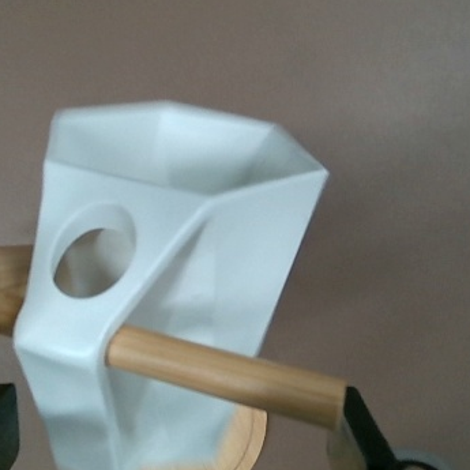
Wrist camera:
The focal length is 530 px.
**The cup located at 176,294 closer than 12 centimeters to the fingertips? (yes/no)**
yes

